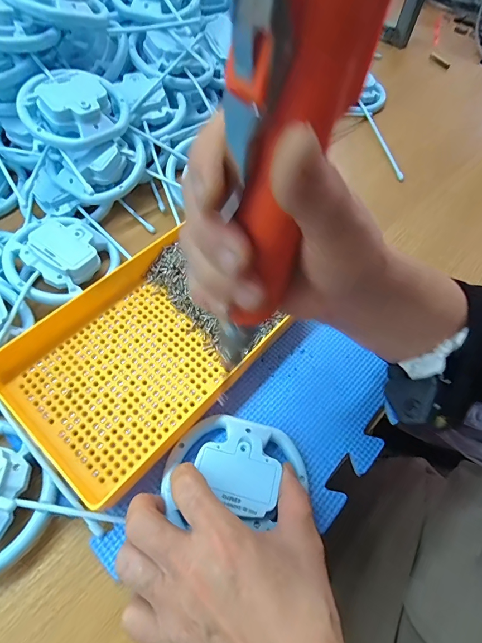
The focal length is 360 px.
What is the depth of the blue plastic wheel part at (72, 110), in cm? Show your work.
Edge pixels: (16, 109), (129, 109)
Real size ≈ 11.6 cm
Apparent size = 129 - 16 = 113 px
Depth = focal length * real size / apparent size = 360 * 11.6 / 113 = 37.0 cm
